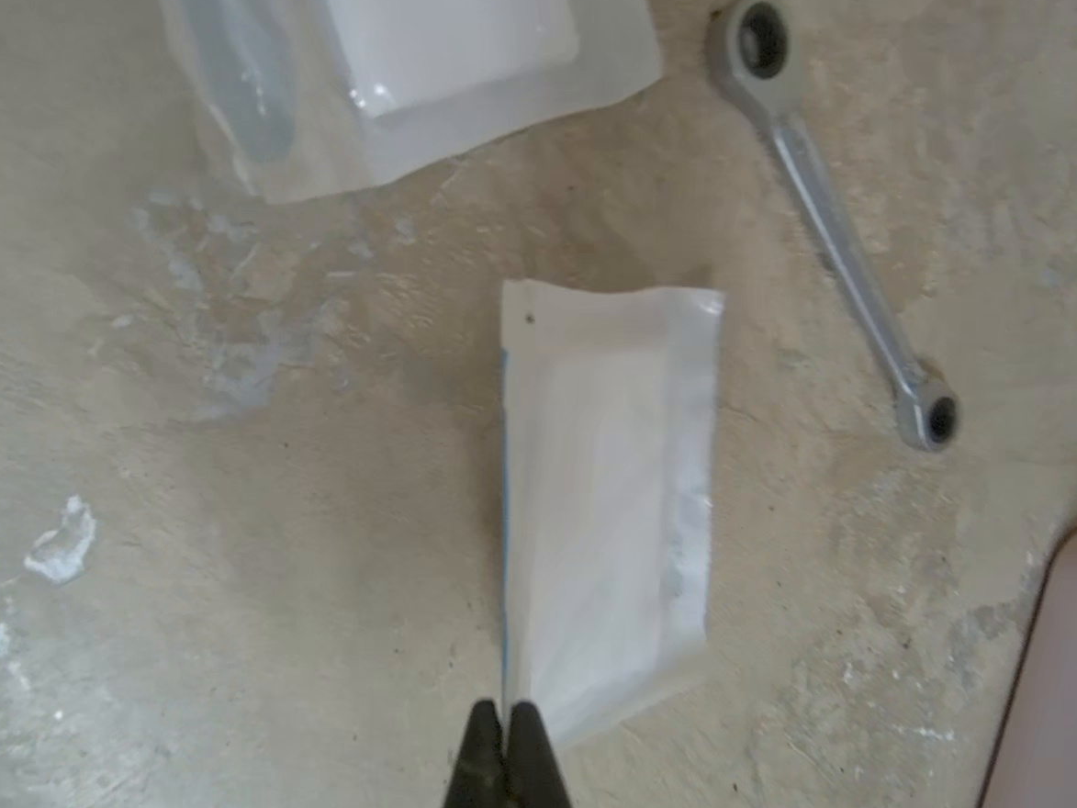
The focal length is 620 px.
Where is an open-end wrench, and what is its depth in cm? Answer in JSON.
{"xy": [754, 70], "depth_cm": 15.0}
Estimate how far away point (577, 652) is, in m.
0.154
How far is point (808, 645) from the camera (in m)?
0.189
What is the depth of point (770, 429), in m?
0.174
